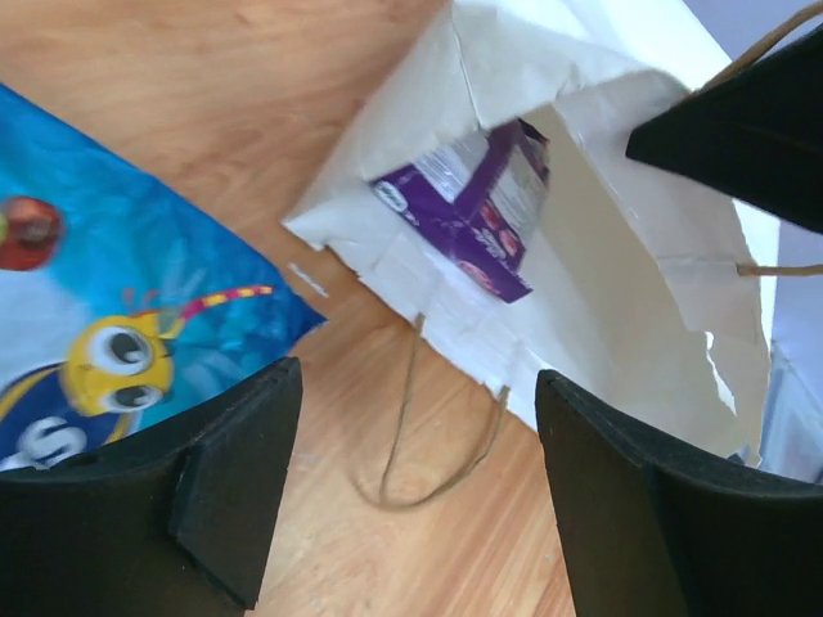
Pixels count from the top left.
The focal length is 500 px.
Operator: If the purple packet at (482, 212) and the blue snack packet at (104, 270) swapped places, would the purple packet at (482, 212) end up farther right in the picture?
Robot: no
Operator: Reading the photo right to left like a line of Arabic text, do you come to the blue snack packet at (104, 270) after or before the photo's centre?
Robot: after
